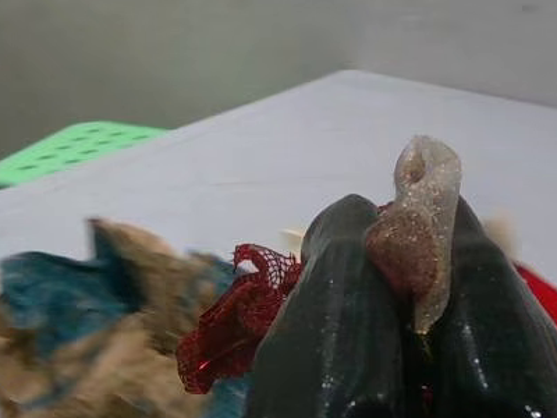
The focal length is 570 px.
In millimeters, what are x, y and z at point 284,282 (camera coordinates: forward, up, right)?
(100, -13, 1)

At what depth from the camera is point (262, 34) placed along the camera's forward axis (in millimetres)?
894

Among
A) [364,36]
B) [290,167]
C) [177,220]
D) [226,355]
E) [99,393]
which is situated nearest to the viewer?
[226,355]

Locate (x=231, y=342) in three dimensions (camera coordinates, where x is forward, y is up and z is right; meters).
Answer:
(0.101, -0.023, -0.008)

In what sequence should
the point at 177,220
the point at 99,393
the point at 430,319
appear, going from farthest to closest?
the point at 177,220 > the point at 99,393 > the point at 430,319

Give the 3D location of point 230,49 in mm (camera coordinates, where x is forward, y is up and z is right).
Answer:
(927, 260, -78)

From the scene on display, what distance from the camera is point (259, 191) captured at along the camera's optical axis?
0.419 metres

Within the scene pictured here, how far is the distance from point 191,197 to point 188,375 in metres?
0.301

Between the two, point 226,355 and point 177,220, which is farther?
point 177,220

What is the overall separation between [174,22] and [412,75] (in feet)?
1.344

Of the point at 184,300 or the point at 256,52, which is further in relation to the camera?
the point at 256,52

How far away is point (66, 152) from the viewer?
0.851 m

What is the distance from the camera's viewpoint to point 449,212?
71 mm

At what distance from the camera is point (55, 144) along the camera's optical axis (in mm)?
869

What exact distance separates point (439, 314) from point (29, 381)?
0.589 feet

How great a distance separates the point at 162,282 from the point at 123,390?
0.041 metres

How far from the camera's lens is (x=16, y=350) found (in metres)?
0.204

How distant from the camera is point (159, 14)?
3.171 feet

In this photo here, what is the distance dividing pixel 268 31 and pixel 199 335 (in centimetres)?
84.0

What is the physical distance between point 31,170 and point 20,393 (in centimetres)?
67.8

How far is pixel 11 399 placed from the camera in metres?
0.200

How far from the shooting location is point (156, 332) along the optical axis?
22.9 cm

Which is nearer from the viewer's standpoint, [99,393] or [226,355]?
[226,355]
